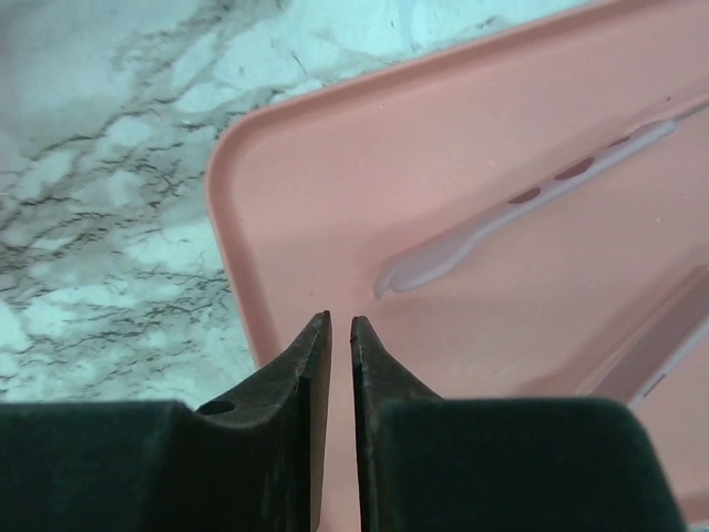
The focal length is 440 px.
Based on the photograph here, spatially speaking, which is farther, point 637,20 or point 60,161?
point 60,161

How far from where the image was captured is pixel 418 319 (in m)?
0.20

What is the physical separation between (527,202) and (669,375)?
0.328 feet

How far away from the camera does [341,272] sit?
0.20 meters

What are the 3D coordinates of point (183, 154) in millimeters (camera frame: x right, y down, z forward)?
(-80, -52, 197)

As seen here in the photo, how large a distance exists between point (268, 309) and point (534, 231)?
123 millimetres

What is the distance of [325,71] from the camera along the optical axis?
190 millimetres

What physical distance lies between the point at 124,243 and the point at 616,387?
23.4 cm

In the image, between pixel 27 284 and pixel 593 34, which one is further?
pixel 27 284

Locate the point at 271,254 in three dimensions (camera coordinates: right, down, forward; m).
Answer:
(-0.039, -0.007, 0.197)

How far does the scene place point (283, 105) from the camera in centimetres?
18.5

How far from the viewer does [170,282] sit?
0.665ft

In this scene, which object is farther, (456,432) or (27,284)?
(27,284)

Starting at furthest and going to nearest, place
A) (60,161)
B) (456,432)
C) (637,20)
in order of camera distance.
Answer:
(60,161) → (637,20) → (456,432)

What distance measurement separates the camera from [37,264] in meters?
0.21

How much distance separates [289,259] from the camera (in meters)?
0.20

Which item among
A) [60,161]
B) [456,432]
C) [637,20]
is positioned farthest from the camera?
[60,161]

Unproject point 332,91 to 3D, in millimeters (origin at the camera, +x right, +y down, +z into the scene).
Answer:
(-11, -75, 184)

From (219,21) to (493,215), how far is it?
0.15 m

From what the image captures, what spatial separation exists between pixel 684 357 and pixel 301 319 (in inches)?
6.70

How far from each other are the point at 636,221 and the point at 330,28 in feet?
0.52

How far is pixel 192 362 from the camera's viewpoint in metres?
0.20

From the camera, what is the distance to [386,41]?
18.8 cm
